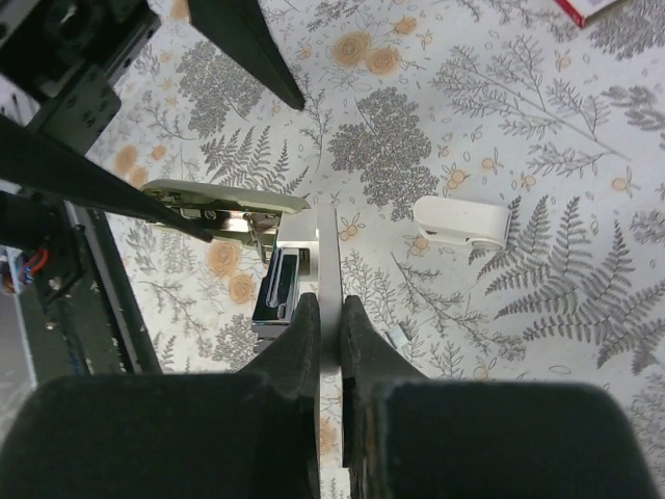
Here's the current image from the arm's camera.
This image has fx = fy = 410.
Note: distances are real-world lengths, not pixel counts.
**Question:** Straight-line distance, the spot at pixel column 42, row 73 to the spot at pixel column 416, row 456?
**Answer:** 0.204 metres

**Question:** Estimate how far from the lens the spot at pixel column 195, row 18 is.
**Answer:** 0.213 metres

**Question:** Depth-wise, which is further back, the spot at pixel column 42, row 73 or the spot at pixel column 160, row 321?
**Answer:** the spot at pixel column 160, row 321

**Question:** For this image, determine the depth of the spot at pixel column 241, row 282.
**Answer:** 0.381 metres

